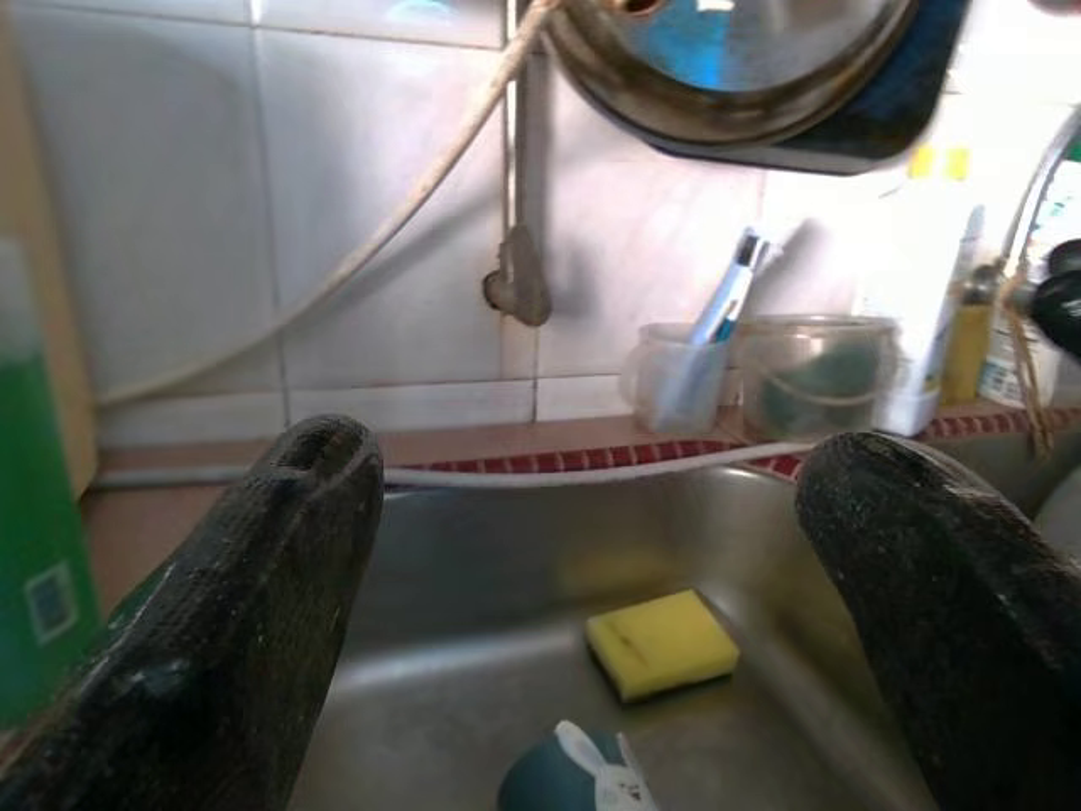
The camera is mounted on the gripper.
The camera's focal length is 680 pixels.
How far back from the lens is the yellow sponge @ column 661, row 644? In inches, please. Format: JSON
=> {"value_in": 19.8}
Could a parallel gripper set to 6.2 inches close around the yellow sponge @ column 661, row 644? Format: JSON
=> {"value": true}
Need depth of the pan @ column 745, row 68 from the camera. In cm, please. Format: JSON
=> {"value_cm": 44.1}
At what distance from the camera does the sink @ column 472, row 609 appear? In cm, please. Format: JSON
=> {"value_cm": 49.4}
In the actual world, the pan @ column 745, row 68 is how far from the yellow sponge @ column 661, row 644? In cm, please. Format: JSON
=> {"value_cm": 40.5}
